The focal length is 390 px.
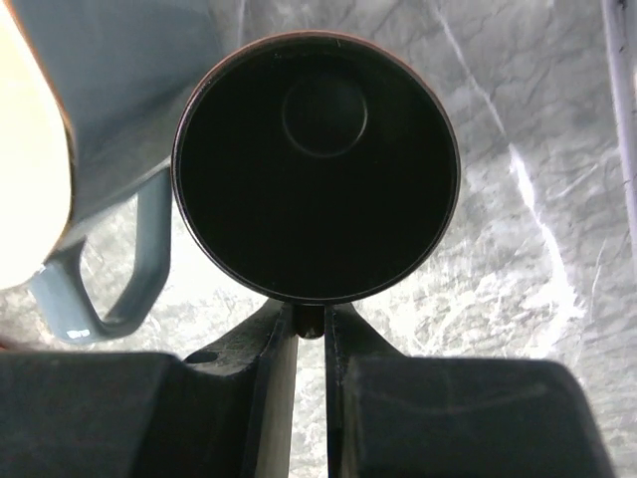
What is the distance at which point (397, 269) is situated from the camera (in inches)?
4.09

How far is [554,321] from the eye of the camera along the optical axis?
206 mm

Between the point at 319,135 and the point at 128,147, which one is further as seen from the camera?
the point at 319,135

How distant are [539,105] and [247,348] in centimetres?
14.9

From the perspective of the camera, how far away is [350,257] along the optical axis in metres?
0.117

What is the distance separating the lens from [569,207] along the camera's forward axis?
0.175 metres

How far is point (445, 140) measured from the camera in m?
0.095

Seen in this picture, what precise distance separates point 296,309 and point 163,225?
0.223 ft

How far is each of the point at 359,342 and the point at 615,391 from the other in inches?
8.78

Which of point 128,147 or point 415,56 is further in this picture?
point 415,56

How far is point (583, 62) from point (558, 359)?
15.6 cm

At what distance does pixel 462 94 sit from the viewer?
159mm

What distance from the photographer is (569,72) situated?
0.150 m

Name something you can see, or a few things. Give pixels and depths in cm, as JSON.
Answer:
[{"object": "black mug", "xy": [318, 164], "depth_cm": 14.2}]

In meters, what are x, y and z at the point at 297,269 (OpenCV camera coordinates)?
(-0.008, 0.009, 0.114)

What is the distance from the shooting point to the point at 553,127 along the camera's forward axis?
160 mm

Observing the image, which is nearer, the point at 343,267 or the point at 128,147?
the point at 128,147

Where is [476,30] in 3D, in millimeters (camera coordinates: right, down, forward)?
(57, -79, 147)
